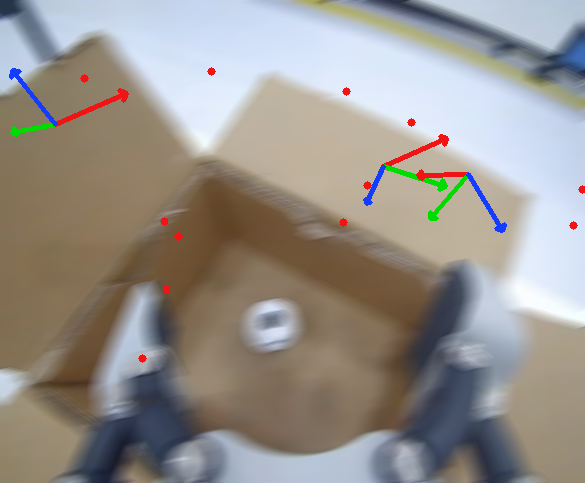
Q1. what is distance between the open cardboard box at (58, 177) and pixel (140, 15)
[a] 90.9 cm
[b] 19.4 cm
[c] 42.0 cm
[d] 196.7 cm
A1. [d] 196.7 cm

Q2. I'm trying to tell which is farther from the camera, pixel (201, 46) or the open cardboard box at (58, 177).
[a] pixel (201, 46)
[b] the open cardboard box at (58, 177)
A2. [a] pixel (201, 46)

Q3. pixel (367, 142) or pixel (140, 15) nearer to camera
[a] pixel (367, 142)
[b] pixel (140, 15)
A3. [a] pixel (367, 142)

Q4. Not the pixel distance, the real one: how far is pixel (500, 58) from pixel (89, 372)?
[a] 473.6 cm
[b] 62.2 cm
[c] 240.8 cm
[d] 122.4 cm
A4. [c] 240.8 cm

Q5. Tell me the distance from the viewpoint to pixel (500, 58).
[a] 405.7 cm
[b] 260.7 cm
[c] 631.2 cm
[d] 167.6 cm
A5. [d] 167.6 cm

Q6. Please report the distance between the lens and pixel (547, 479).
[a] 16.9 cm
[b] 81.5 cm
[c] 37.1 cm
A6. [a] 16.9 cm

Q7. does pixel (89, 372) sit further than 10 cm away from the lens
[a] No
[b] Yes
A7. [b] Yes

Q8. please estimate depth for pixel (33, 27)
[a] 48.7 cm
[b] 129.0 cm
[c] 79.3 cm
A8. [a] 48.7 cm

